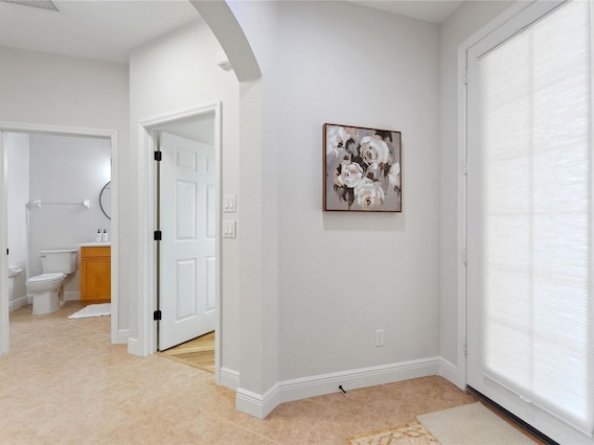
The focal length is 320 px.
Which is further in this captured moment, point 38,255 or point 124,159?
point 38,255

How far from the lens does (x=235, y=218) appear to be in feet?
7.31

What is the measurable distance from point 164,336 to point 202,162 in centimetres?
172

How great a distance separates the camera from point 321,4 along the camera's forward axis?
2168 millimetres

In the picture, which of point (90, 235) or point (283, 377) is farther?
point (90, 235)

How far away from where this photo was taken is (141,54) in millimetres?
2912

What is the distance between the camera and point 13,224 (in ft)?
14.3

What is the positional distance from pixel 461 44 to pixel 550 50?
676mm

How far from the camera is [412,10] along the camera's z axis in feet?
7.48

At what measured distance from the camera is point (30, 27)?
2.73 m

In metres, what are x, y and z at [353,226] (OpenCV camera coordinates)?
(0.40, 0.03, 2.24)

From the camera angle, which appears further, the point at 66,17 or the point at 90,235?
the point at 90,235

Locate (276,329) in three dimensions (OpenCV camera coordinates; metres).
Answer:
(-0.13, 0.68, 2.07)

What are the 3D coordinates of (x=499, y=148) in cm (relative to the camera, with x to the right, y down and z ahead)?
(124, -45, 192)

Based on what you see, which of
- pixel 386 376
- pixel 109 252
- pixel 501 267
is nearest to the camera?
pixel 501 267

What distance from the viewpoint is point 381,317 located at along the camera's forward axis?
230 centimetres

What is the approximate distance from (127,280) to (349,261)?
2.15 metres

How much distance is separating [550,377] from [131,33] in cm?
374

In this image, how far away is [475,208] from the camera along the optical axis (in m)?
2.09

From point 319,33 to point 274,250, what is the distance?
1475 millimetres

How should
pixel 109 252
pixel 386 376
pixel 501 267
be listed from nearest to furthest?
pixel 501 267 < pixel 386 376 < pixel 109 252

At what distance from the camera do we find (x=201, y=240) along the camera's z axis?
10.9 ft

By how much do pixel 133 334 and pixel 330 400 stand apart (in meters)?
1.87
